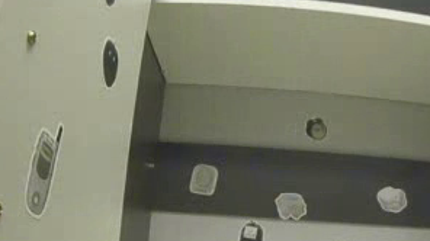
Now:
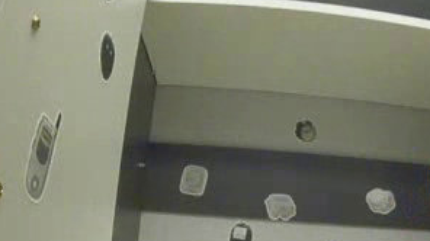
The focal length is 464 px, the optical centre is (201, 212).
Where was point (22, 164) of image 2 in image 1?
[22, 181]
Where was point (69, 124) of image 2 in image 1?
[70, 135]
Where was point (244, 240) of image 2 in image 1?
[255, 239]
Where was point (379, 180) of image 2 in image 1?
[391, 178]
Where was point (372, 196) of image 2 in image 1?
[383, 194]
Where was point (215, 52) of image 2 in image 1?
[223, 52]
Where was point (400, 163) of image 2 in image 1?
[411, 160]
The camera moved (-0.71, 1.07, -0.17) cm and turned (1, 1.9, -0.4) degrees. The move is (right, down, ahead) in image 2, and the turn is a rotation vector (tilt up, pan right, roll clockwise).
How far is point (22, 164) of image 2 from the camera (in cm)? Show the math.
Same point in image 1: (22, 181)
Lens distortion: too large to triangulate
Depth: about 22.9 cm
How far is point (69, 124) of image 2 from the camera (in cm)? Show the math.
Same point in image 1: (70, 135)
Lens distortion: too large to triangulate
Depth: about 29.3 cm
